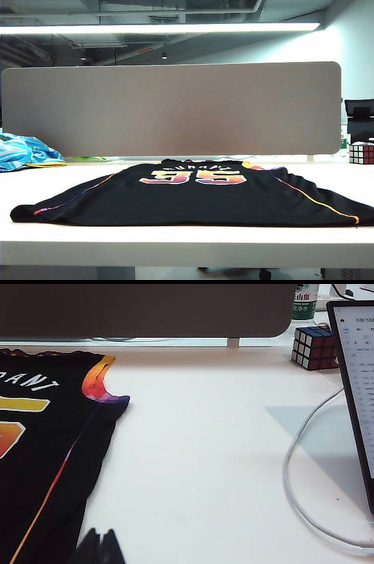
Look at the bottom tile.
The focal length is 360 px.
<question>Should the jaws be shifted right to match up with the open laptop @ (366, 400)? True or false?</question>
<answer>true</answer>
<question>what's the forward distance to the open laptop @ (366, 400) from the fingertips along the gripper's pointing direction</question>
<answer>0.239 m</answer>
